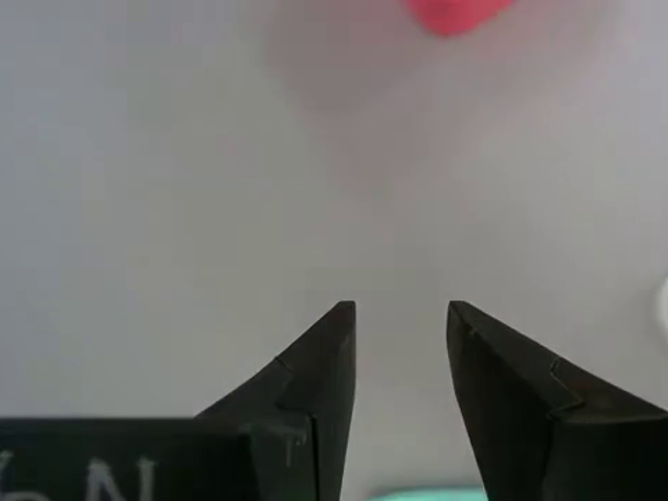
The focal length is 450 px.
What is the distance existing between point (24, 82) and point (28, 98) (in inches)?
0.42

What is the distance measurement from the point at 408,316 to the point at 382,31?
0.17 meters

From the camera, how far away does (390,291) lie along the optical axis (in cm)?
25.4

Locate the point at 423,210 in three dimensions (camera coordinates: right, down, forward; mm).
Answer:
(52, -23, 258)

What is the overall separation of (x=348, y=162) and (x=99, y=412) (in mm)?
199

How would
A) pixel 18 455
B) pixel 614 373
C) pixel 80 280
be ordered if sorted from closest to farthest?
pixel 18 455 → pixel 614 373 → pixel 80 280

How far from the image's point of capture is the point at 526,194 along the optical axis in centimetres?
25.3

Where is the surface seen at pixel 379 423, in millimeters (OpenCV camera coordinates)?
(25, 94, 245)

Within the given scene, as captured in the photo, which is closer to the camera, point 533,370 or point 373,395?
point 533,370

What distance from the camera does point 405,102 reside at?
0.873ft

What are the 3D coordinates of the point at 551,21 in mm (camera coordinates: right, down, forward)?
(133, -140, 263)

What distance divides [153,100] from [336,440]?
0.860 ft

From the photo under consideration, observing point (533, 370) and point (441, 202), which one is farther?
point (441, 202)

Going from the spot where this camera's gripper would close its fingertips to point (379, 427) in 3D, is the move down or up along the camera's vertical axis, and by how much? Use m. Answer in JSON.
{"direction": "down", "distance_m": 0.079}

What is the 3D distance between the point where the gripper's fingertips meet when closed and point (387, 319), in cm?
14.6

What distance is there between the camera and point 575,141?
0.25m

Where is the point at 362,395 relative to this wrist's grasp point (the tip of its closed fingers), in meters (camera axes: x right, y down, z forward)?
(-0.003, 0.062, 0.140)

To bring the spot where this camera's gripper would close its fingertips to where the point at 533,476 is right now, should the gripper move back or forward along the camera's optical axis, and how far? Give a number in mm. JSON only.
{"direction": "back", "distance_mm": 43}

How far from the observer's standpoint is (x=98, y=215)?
0.899 ft

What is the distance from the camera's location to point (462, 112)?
0.26 metres

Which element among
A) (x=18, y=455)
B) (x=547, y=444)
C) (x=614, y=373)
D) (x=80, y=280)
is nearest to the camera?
(x=18, y=455)

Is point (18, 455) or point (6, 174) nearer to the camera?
point (18, 455)

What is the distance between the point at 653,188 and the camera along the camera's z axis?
0.807ft

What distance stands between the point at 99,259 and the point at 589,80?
308 mm

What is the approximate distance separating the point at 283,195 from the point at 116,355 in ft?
0.43

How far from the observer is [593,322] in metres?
0.24

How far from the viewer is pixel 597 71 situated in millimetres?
257
